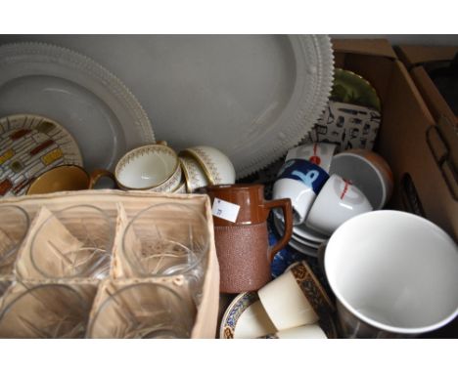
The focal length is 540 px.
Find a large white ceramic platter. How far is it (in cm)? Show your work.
Pixel: (241, 92)
Edge pixels: (151, 100), (331, 86)
Span in the image = √((331 − 151)² + (100 − 86)²) = 181 px
Physical span ≈ 24.2 cm
Depth = focal length × physical span / span in the image = 540 × 24.2 / 181 = 72.2 cm
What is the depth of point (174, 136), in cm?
77.5
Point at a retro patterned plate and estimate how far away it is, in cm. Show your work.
Pixel: (257, 319)
Edge pixels: (222, 317), (335, 325)
Span in the image = √((335 − 222)² + (325 − 317)²) = 113 px
Physical span ≈ 13.5 cm
Depth = focal length × physical span / span in the image = 540 × 13.5 / 113 = 64.5 cm
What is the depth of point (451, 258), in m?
0.57
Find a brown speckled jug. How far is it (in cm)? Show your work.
Pixel: (246, 236)
Edge pixels: (244, 291), (248, 185)
Span in the image = √((248 − 244)² + (291 − 185)²) = 106 px
Physical span ≈ 12.3 cm
Depth = focal length × physical span / span in the image = 540 × 12.3 / 106 = 62.7 cm
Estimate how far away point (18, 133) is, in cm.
70.7
